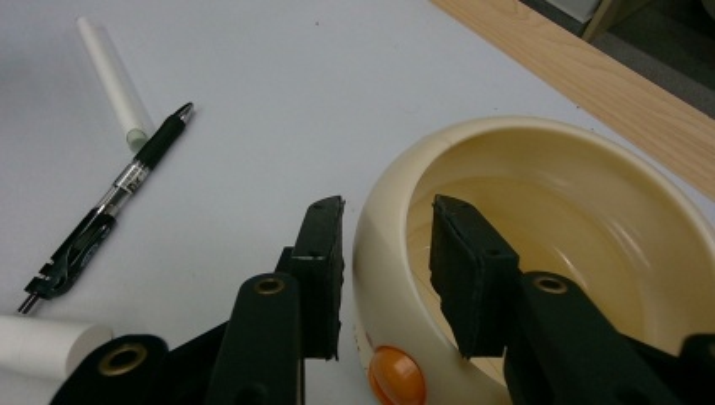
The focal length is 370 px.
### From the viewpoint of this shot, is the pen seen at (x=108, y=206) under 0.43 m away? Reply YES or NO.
YES

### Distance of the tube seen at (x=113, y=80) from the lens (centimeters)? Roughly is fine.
25 cm

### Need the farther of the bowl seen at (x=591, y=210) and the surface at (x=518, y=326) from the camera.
the bowl seen at (x=591, y=210)

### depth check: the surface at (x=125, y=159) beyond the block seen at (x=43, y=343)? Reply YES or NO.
YES

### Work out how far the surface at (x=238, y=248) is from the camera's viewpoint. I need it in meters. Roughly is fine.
0.20 m

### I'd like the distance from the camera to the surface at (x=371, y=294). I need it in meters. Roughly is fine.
0.09 m

